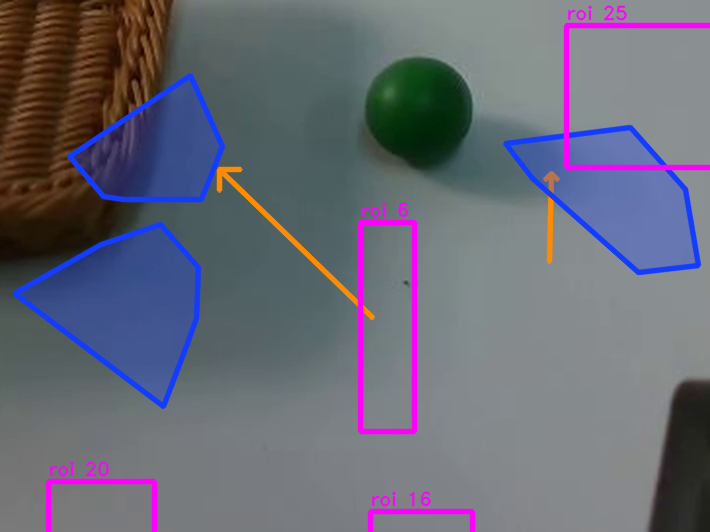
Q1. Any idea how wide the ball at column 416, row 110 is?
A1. roughly 4.4 cm

